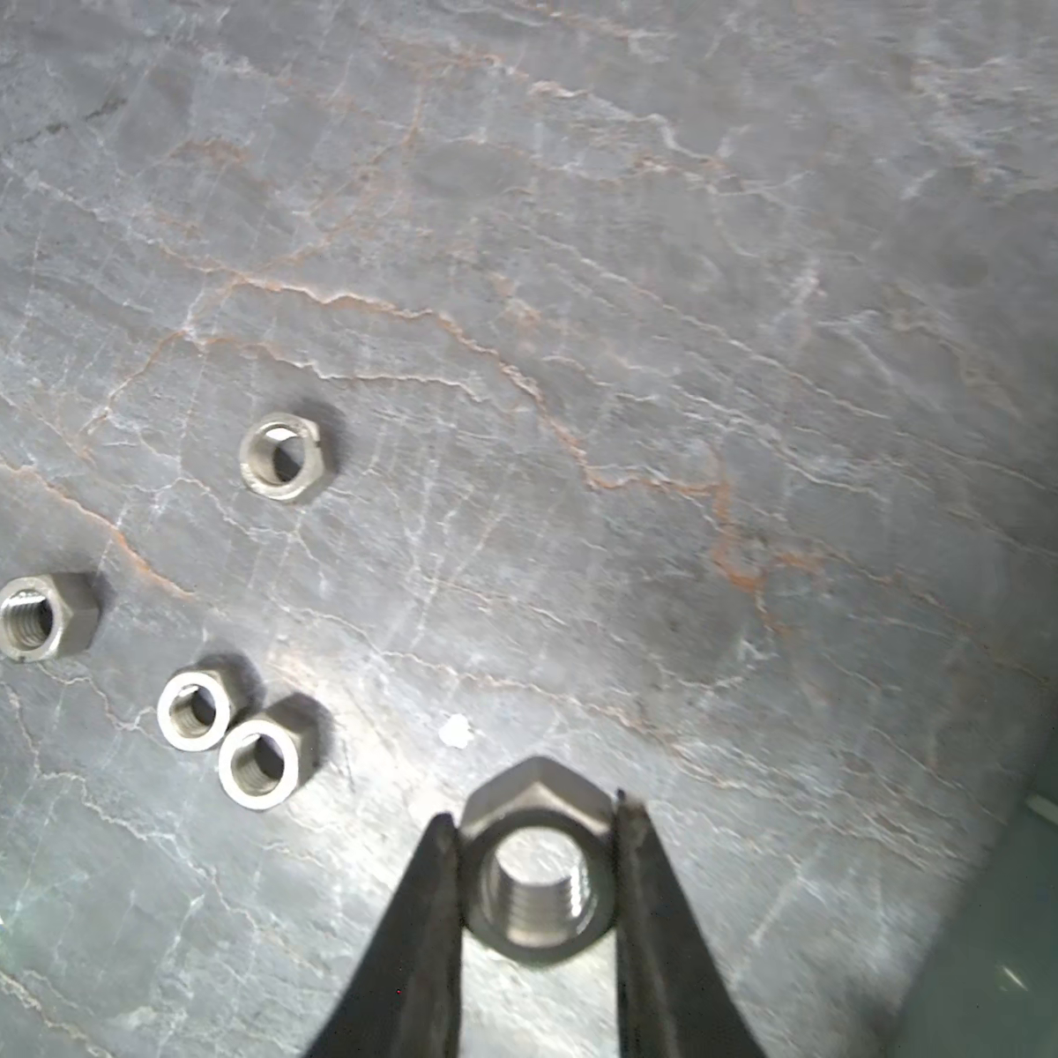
Can the hand, opened 1.5 centimeters, get around the silver nut at pixel 282,453? Format: JSON
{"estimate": false}
